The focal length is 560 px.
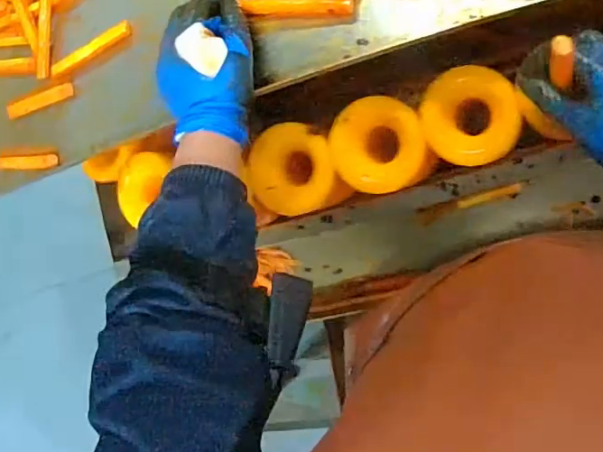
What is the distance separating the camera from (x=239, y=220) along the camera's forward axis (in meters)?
0.395

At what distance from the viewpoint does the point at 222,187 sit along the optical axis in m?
0.401

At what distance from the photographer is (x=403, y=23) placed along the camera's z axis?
0.430 m

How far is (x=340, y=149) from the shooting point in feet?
1.620

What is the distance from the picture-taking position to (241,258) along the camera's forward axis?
1.253 ft

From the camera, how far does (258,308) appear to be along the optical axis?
37.0 centimetres

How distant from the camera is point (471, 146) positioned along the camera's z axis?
0.454 meters

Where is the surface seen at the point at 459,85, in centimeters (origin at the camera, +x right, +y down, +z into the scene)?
(13.0, -11.7, 44.1)

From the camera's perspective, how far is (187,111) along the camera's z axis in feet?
1.447

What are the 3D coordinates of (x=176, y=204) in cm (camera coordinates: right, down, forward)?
(-8.7, -1.3, 38.2)

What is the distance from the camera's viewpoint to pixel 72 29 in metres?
0.584
